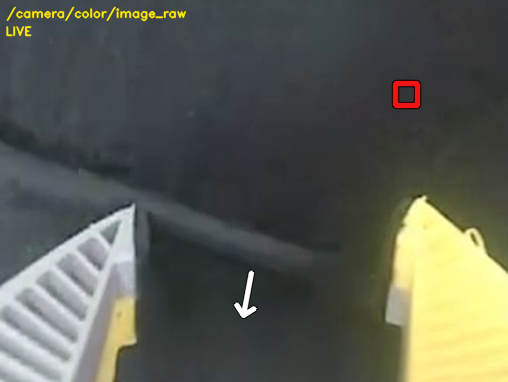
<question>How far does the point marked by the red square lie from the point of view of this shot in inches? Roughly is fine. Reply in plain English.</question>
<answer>That's 5 inches.</answer>
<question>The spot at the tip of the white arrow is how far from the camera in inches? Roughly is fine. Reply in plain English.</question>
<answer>5 inches, roughly.</answer>
